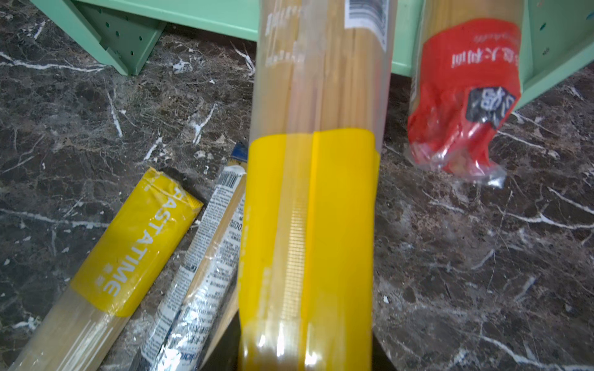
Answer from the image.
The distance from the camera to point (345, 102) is 7.9 centimetres.
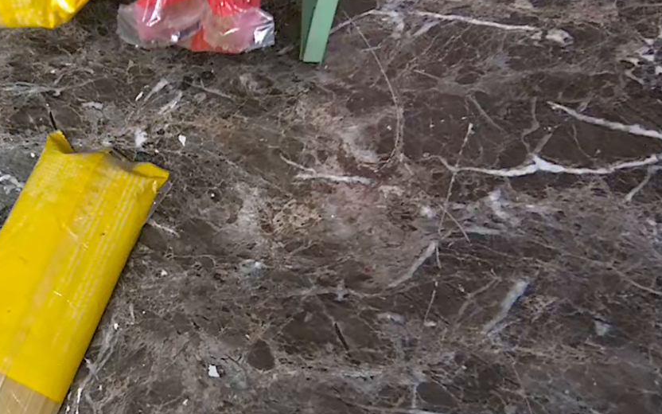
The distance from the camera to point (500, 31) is 46.4 centimetres.
